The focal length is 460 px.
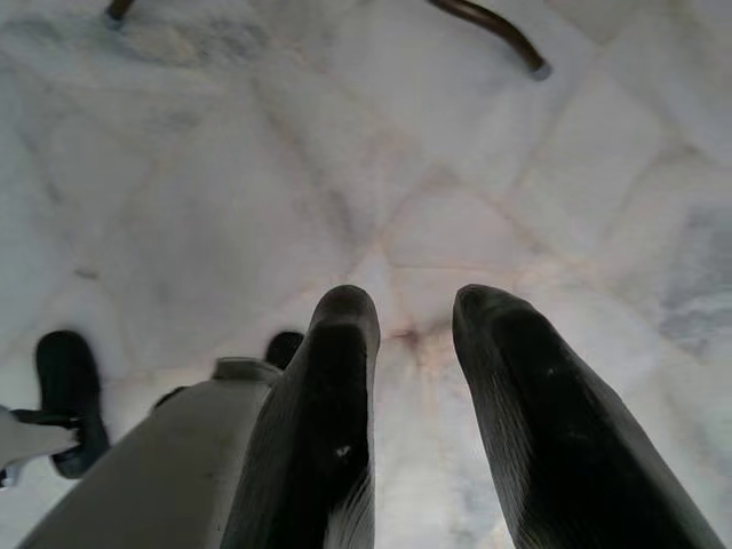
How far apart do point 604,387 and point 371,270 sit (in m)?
0.584

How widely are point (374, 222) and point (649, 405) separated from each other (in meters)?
0.481

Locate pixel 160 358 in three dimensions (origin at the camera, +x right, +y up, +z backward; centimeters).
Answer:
(-29.1, -12.6, -64.7)

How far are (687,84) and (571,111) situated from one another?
0.258 metres

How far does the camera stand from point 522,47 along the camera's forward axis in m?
0.642

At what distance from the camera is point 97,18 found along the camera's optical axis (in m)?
0.688

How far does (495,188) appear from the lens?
26.99 inches

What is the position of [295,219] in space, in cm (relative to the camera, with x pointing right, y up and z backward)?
(-10.4, 7.3, -67.5)

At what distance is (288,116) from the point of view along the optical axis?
68.4cm

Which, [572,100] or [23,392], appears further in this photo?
[572,100]

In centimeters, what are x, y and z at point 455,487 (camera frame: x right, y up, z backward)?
(12.6, -31.1, -65.2)

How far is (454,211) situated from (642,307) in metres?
0.311

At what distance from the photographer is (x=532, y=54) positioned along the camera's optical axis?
2.154 feet

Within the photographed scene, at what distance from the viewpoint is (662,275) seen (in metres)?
0.683

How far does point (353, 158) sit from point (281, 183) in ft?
0.370

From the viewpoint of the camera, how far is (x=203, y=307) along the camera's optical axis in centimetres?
65.7

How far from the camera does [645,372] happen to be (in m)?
0.671

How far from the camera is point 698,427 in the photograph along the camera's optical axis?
2.186 ft

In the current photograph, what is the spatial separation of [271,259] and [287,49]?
1.040 feet
